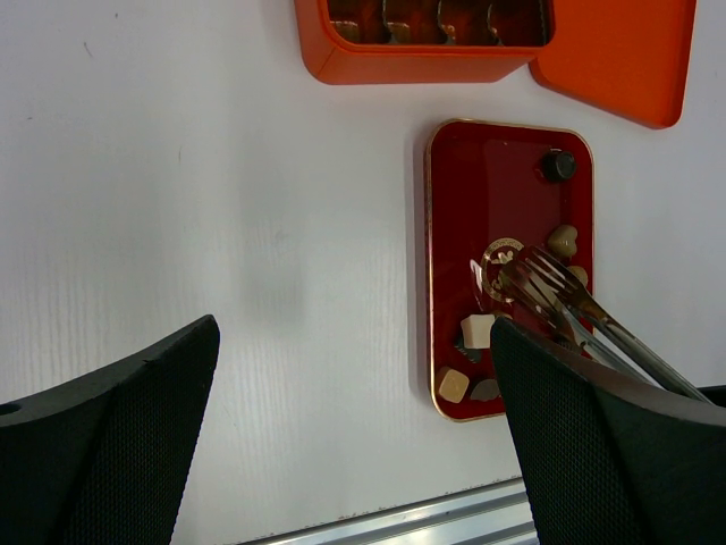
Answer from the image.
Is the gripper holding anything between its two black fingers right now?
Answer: No, there is nothing between the gripper's fingers.
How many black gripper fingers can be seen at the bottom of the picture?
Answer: Two black gripper fingers can be seen.
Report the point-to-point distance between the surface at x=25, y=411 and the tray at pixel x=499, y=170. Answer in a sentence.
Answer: That's roughly 37.0 cm.
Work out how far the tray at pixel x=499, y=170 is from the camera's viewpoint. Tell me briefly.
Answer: Somewhere near 38.1 cm.
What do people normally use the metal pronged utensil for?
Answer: It is a fork, normally used for picking up and eating food.
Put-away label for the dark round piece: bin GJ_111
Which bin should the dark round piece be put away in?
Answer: Bin GJ_111
